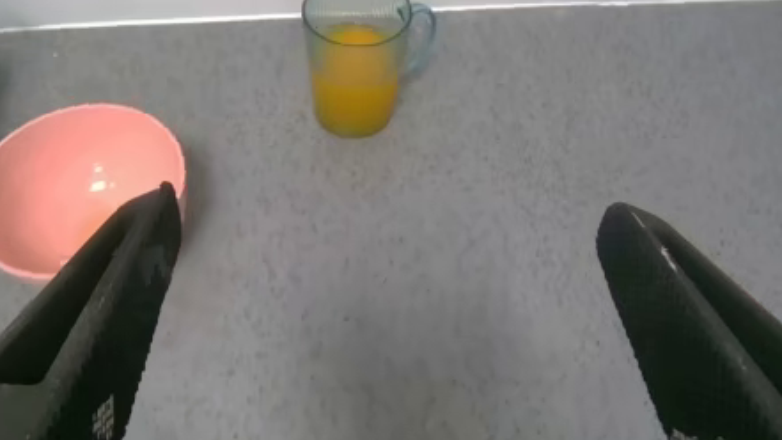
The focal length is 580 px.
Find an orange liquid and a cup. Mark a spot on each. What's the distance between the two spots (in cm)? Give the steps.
Orange liquid: pixel (357, 66), depth ≈ 43.7 cm
Cup: pixel (362, 18), depth ≈ 46.9 cm
Difference in the image plane ≈ 4.9 cm
Depth difference = 46.9 − 43.7 = 3.2 cm
Total distance = √(difference in the image plane² + depth difference²) = √(4.9² + 3.2²) = 5.9 cm
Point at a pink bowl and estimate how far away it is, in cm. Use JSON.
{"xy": [89, 155], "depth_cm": 45.1}
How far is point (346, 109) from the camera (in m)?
0.479
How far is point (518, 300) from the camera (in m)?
0.428
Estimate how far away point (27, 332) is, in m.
0.082
